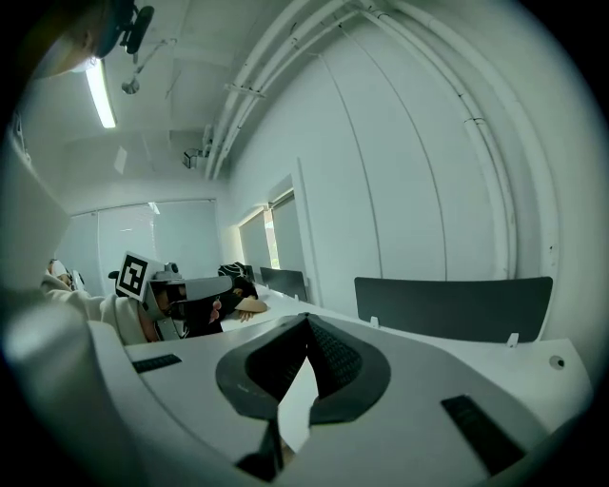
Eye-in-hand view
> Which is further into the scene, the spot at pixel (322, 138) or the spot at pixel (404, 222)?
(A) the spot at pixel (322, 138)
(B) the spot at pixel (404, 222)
A
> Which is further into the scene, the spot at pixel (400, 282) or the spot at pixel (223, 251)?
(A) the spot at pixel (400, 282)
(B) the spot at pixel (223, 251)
B
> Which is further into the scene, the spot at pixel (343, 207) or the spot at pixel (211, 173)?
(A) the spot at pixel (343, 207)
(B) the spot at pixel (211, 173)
B
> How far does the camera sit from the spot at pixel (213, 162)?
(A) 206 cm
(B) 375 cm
A
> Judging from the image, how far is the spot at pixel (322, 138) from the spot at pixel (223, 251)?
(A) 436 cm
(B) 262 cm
B
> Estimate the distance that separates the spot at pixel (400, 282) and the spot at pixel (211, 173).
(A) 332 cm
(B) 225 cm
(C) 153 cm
A
